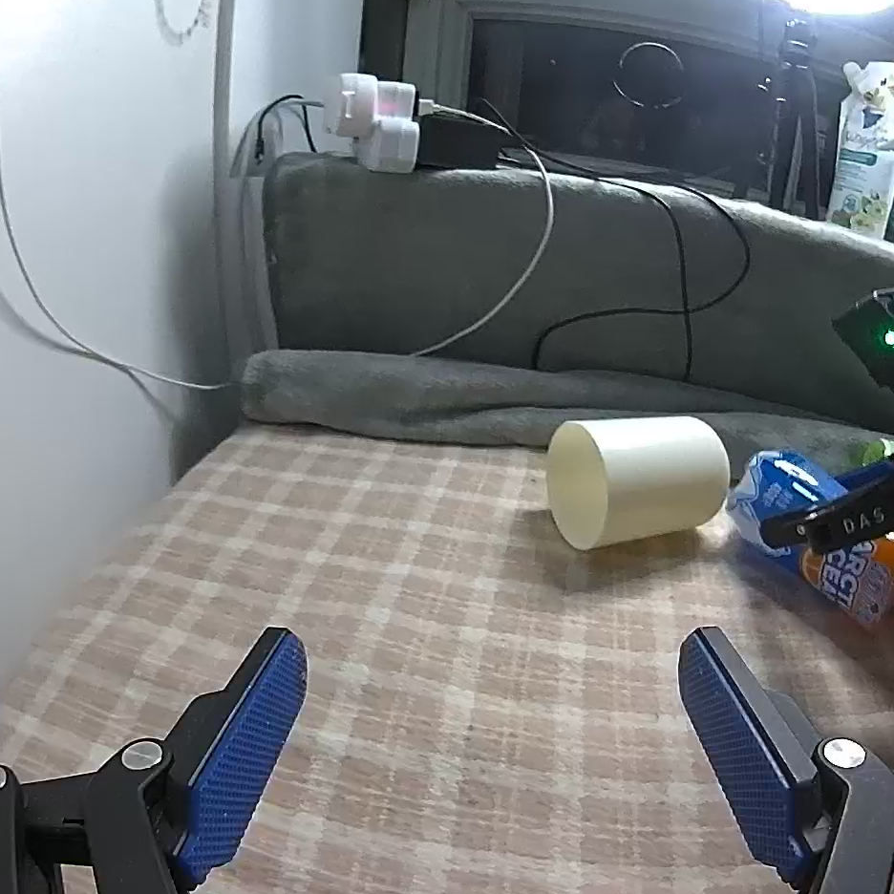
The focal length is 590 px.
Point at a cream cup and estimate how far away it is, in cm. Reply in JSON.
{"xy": [638, 480], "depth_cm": 31.5}
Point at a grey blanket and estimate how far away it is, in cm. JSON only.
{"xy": [504, 397], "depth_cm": 43.7}
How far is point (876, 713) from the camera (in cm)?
24.4
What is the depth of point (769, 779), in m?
0.072
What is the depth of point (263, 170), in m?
0.418
